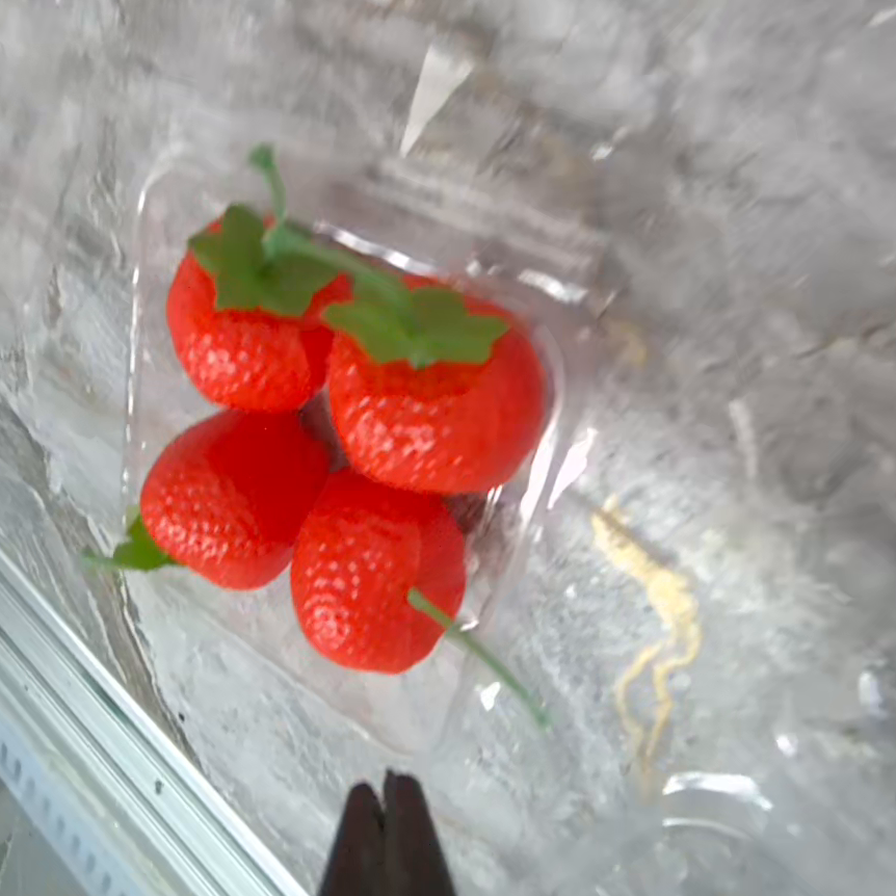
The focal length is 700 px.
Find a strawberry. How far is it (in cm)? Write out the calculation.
Pixel: (377, 538)
Opposite edges: (293, 554), (461, 602)
Size in the image = sqrt((461 - 293)^2 + (602 - 554)^2) = 175 px
True size ≈ 3.6 cm
Depth = focal length * true size / size in the image = 700 * 3.6 / 175 = 14.4 cm
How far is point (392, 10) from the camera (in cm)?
13.8
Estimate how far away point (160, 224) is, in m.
0.187
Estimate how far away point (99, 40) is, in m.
0.180
